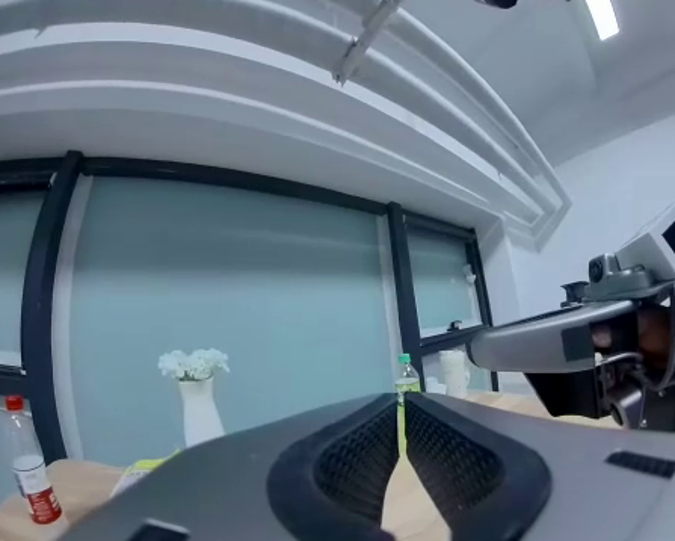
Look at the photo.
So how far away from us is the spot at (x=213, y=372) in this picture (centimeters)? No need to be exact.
I'd say 47 centimeters.

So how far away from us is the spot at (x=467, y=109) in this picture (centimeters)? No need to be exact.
I'd say 164 centimeters.

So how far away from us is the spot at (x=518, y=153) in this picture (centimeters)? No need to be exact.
I'd say 199 centimeters.

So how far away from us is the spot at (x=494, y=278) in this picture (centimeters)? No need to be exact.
I'd say 154 centimeters.

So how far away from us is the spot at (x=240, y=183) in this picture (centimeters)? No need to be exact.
I'd say 107 centimeters.

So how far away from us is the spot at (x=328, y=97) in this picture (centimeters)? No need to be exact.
I'd say 89 centimeters.

